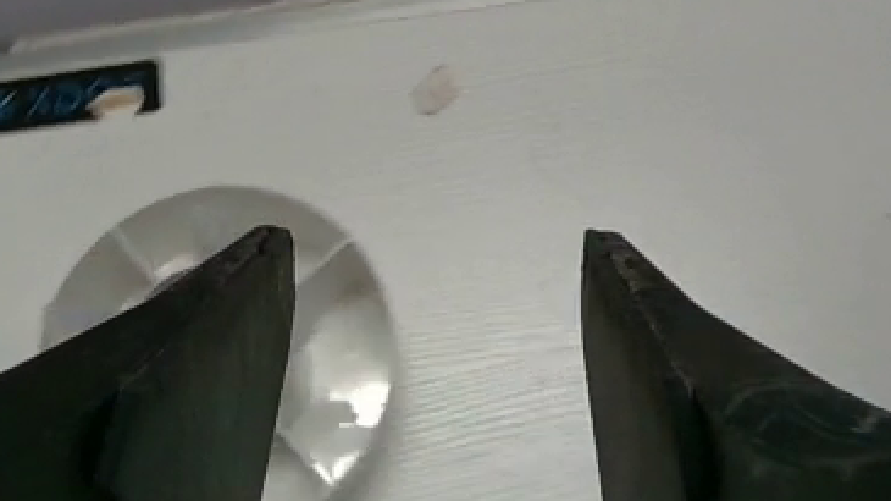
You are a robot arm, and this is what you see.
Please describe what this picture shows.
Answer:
The picture shows two dark gripper fingers above a pale, worn surface, with a shiny, round, silvery object partly behind the left finger and a dark strip with light blue markings at the upper left.
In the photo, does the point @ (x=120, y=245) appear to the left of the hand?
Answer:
yes
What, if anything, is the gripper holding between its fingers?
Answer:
The gripper is holding nothing between its fingers.
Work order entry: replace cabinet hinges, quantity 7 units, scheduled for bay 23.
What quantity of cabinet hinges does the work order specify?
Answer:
The work order specifies 7 units.
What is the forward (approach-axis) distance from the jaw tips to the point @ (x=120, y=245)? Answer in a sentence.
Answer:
Moving straight along its axis, the tool tip reaches the level of the point @ (x=120, y=245) after 14.6 cm.
